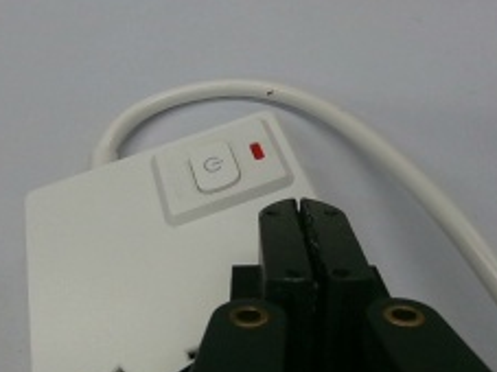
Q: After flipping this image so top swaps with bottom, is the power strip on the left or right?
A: left
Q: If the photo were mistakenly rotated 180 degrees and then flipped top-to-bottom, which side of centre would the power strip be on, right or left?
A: right
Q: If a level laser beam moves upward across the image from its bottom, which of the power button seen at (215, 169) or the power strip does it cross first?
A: the power strip
